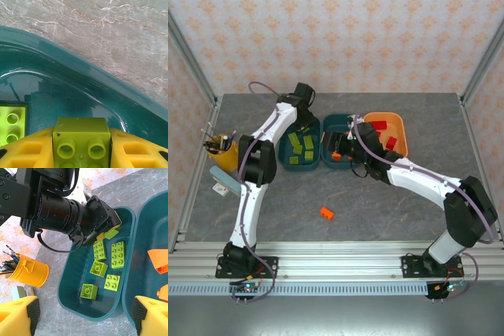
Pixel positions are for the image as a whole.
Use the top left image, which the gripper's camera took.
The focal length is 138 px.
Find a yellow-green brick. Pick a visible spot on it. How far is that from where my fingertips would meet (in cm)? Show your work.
Where the fingertips would meet: at (82, 135), depth ≈ 9.4 cm
Yellow-green brick: at (81, 130), depth ≈ 8.2 cm
Forward = object depth − fingertip depth = 8.2 − 9.4 = -1.2 cm
Right of the fingertips ≈ 0.0 cm
Down from the fingertips ≈ -0.7 cm
Distance = √(forward² + right² + down²) = √((-1.2)² + 0.0² + (-0.7)²) = 1.4 cm
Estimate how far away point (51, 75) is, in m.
0.113
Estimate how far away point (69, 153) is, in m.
0.078
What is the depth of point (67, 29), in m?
0.116
